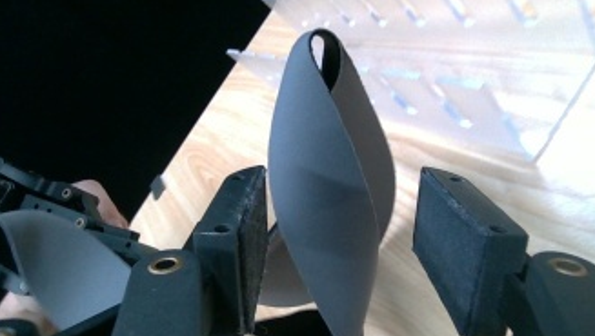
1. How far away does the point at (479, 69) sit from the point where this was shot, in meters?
0.249 meters.
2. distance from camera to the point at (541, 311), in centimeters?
6.1 centimeters.
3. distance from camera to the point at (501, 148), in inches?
8.3 inches.
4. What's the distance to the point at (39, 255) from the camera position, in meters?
0.175 meters.
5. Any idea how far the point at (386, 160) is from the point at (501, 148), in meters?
0.098 meters.
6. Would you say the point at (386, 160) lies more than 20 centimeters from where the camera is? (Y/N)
N.
